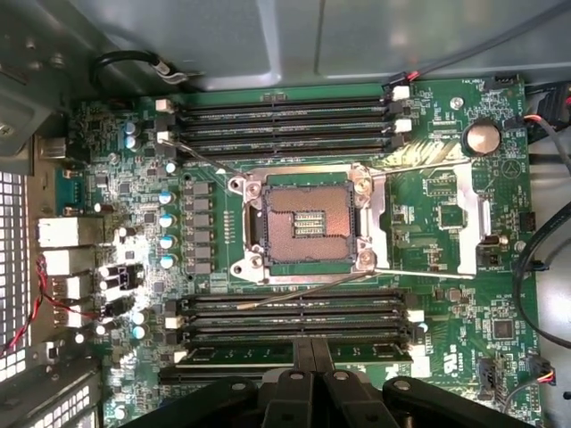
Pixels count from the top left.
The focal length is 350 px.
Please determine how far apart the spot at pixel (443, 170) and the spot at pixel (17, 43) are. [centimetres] I'd say 24.1 cm.
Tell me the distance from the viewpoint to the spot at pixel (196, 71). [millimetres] I'd say 218 mm.
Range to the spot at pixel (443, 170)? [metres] Its depth is about 0.227 m.
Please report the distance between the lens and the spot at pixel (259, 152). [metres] Its depth is about 0.229 m.
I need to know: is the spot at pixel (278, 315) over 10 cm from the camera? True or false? true
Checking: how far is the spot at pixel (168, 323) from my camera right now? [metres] About 0.214 m from the camera.
